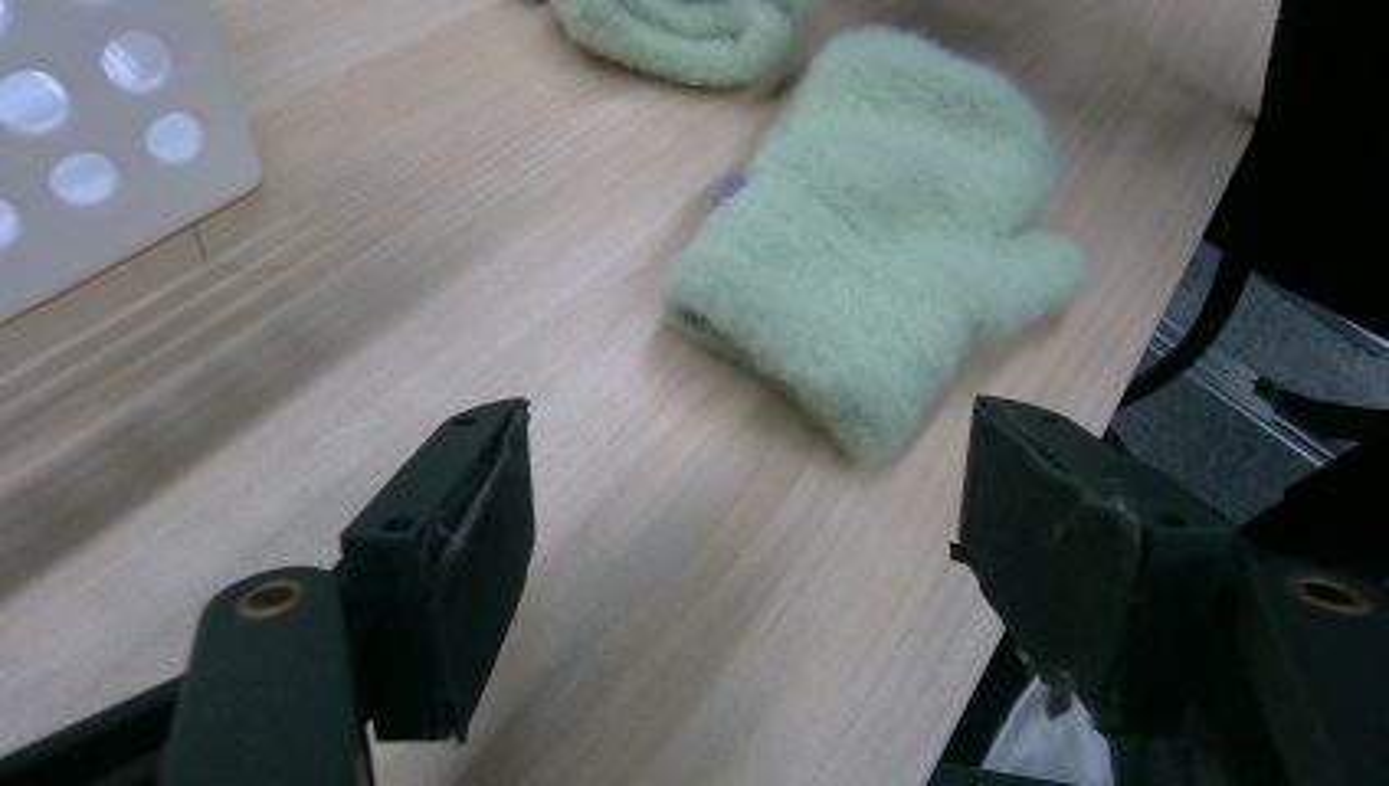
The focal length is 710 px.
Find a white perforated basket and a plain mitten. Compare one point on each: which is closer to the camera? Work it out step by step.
White perforated basket: at (99, 132), depth: about 11.0 cm
Plain mitten: at (876, 260), depth: about 15.2 cm
Depths: 11.0 < 15.2
Answer: white perforated basket
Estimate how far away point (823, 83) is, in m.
0.17
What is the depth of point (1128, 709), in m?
0.07
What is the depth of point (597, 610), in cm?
12.1
